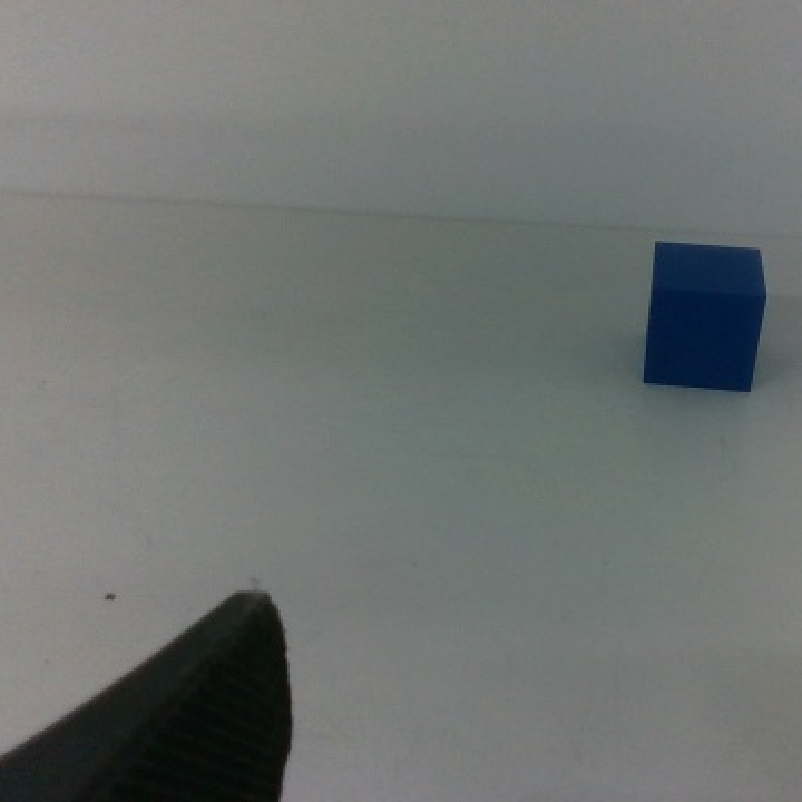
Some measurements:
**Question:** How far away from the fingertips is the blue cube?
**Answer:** 34.2 centimetres

